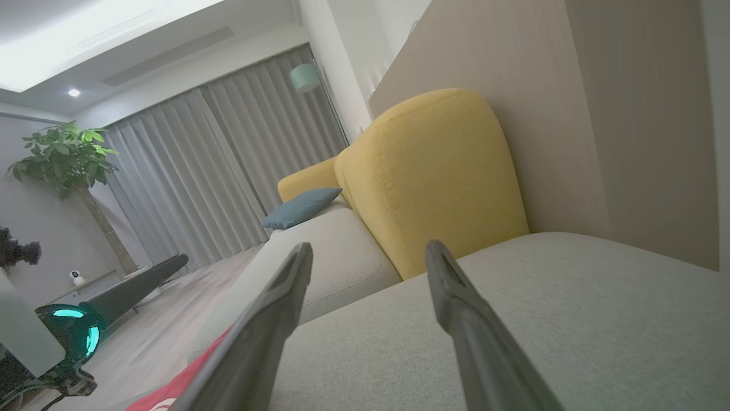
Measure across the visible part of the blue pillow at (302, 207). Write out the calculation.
Actual size ≈ 53.3 cm
Endpoints: (268, 227), (338, 187)
Apparent size = √((338 − 268)² + (227 − 187)²) = 81 px
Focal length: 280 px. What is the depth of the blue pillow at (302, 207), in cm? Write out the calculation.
Distance = focal length × actual size / apparent size = 280 × 53.3 / 81 = 184.2 cm
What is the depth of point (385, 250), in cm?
78.4
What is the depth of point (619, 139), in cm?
42.2
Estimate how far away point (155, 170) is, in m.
3.481
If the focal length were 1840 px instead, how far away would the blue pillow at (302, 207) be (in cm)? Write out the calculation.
Distance = focal length × actual size / apparent size = 1840 × 53.3 / 81 = 1210.8 cm
